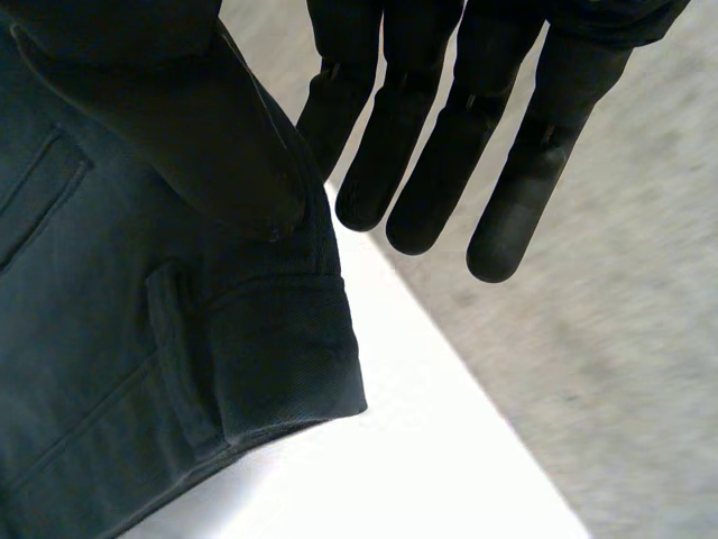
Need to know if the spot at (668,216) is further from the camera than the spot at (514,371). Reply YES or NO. NO
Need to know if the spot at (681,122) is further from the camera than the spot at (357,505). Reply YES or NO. YES
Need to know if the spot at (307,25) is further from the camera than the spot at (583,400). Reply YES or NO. YES
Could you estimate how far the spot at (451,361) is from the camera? roughly 681 millimetres
